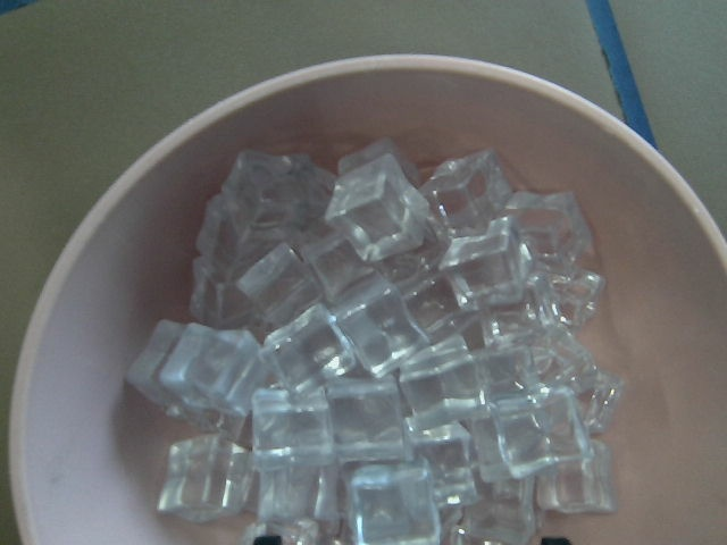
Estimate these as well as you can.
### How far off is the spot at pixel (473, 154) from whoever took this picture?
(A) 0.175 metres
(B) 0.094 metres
A

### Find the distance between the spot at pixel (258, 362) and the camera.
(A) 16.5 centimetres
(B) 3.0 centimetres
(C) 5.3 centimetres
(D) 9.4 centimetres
A

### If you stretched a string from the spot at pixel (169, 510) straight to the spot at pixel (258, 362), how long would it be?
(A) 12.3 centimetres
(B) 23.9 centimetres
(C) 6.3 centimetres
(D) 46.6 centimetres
C

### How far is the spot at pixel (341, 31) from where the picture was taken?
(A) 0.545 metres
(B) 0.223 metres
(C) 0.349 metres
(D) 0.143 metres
B

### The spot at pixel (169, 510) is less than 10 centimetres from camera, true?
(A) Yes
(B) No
B

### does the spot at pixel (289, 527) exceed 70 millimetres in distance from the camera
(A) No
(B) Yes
B

